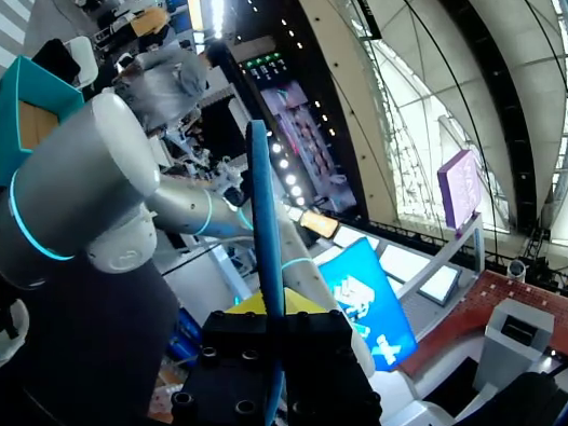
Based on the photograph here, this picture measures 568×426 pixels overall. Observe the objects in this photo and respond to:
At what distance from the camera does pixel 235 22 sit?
4.49 meters

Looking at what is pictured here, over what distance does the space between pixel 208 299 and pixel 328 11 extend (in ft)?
22.22

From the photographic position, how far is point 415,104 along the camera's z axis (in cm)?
412.8

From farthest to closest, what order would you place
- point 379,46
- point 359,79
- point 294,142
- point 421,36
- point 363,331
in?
point 294,142, point 359,79, point 379,46, point 421,36, point 363,331

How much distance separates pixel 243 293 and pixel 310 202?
4263mm

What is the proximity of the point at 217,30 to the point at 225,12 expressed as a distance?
0.60 meters

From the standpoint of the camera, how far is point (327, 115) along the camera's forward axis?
5.76 m

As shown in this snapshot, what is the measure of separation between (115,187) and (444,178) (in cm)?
217.0

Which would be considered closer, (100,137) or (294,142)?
(100,137)

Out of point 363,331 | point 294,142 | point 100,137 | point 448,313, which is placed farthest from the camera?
point 294,142

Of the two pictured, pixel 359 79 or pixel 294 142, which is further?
pixel 294 142

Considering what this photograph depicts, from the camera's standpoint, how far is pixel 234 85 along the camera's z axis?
5.36 metres

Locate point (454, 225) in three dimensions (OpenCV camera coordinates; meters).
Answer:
(1.598, 0.143, 1.713)

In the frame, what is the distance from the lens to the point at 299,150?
6033mm

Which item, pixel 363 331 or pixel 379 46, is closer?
pixel 363 331

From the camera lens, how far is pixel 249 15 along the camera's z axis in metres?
4.42

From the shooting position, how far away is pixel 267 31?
16.301 ft

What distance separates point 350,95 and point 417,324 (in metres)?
5.13

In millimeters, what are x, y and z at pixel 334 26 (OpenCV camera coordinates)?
(1285, -4606, 4161)

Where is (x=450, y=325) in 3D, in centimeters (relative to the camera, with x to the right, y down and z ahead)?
(174.7, 120.3, 170.4)

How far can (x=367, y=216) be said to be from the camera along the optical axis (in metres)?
6.29

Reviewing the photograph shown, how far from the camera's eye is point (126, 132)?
0.12 meters

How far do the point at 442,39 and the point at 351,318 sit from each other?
4.65 meters
